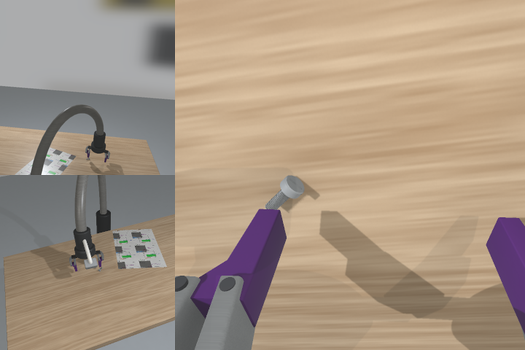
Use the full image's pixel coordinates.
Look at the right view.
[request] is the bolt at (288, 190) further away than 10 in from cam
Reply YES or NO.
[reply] NO.
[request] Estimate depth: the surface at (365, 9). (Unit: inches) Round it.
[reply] 4 in.
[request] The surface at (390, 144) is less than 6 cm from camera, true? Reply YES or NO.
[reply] NO.
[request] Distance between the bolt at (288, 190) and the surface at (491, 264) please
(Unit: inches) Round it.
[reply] 5 in.
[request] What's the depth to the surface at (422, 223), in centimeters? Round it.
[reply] 14 cm.
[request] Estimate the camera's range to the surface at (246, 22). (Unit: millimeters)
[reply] 103 mm.
